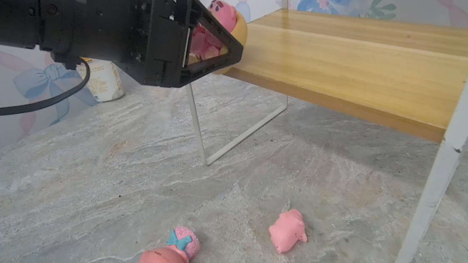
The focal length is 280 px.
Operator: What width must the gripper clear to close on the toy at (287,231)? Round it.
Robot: Roughly 4 cm.
